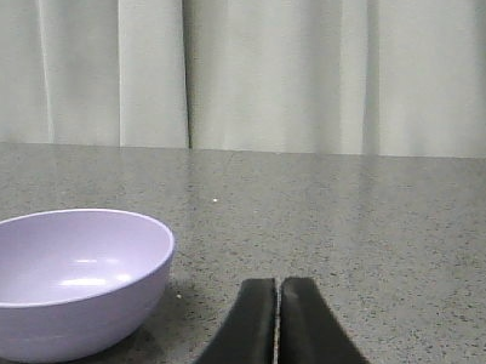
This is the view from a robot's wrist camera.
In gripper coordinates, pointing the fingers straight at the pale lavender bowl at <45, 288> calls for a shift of 0.150 m left and 0.140 m down.
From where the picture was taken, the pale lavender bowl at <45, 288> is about 0.394 m away.
